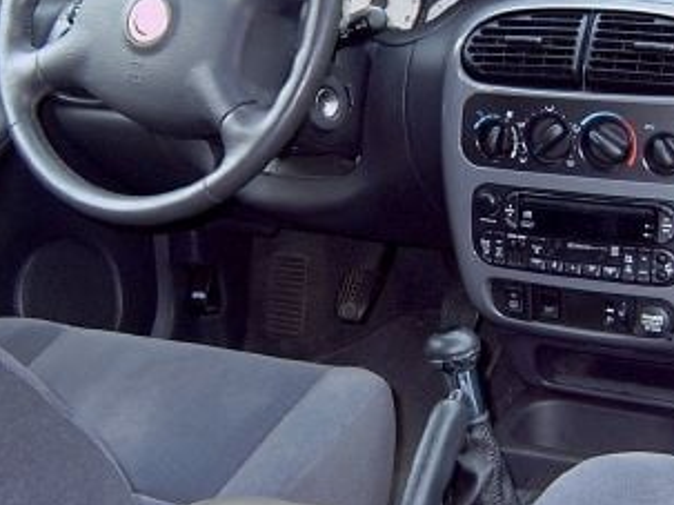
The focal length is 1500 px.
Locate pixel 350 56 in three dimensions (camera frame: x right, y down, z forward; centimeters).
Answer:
(2, -32, 245)

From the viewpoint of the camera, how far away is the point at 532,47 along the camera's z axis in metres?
2.16

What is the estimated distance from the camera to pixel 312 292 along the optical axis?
3.21m

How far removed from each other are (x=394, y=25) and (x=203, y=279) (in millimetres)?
891

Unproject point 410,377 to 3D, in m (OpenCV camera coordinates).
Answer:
(0.15, 0.26, 3.09)

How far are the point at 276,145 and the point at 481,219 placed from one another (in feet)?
1.39

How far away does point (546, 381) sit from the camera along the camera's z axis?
99.7 inches

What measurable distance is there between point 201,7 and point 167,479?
0.69 m

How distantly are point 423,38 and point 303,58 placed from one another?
45 cm

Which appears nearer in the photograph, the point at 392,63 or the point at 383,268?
the point at 392,63

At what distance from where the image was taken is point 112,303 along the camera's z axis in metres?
3.04

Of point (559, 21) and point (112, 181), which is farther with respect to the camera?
point (112, 181)

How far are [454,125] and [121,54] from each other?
51cm

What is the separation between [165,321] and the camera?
10.3ft

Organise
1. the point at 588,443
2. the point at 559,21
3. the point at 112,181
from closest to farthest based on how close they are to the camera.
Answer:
the point at 559,21, the point at 588,443, the point at 112,181

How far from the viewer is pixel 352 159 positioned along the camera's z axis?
2.56 meters

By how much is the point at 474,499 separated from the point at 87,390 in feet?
2.23

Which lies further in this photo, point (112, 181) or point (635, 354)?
point (112, 181)

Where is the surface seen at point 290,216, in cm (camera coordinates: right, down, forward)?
(-8, -7, 275)

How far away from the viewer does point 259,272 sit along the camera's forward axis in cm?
327

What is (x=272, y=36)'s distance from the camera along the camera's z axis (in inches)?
86.0

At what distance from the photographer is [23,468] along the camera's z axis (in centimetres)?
115

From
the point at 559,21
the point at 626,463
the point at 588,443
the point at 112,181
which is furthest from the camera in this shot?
the point at 112,181
